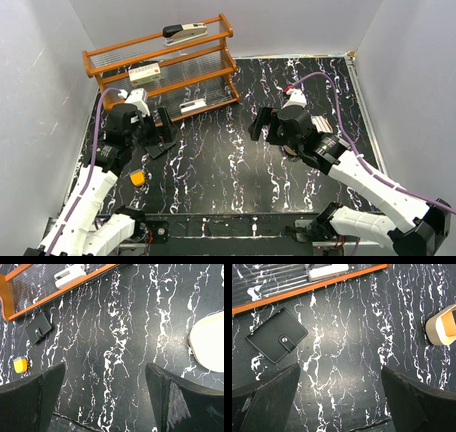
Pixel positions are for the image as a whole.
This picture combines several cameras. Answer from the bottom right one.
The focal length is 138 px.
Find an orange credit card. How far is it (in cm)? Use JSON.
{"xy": [449, 324], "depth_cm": 48.5}
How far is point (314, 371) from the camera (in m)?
0.334
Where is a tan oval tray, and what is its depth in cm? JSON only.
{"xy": [433, 328], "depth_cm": 43.9}
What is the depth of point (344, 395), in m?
0.359
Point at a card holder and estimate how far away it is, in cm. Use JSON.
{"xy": [276, 339], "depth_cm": 29.2}
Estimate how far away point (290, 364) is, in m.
0.315
